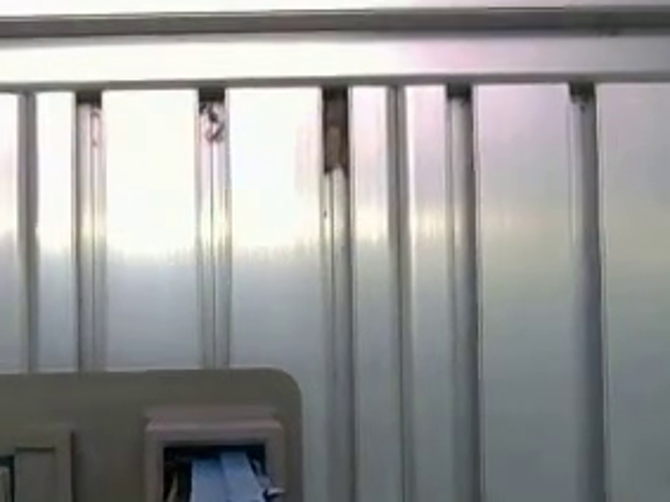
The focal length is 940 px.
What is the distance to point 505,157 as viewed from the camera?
1.051 ft

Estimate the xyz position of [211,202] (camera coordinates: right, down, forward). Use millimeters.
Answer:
(-41, -16, 307)

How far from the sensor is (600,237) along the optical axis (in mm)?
323

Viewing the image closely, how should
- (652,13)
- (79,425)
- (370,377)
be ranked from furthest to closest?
(652,13), (370,377), (79,425)

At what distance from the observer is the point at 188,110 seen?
1.003 feet

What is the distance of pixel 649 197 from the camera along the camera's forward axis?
327mm

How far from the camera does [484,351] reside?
0.314 m

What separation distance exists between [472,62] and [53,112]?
137 millimetres

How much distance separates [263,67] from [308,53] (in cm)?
1.5

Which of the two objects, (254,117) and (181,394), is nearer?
(181,394)

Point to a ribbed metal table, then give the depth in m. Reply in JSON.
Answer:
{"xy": [564, 325], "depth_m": 0.319}

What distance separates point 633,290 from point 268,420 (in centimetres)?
13.0

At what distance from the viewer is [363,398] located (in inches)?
12.03

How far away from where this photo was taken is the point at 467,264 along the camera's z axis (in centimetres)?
31.7

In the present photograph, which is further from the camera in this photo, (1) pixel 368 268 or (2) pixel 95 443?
(1) pixel 368 268

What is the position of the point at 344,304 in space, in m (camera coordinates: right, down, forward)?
(0.002, 0.018, 0.311)

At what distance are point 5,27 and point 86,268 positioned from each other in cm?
8.3

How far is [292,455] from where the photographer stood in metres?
0.295
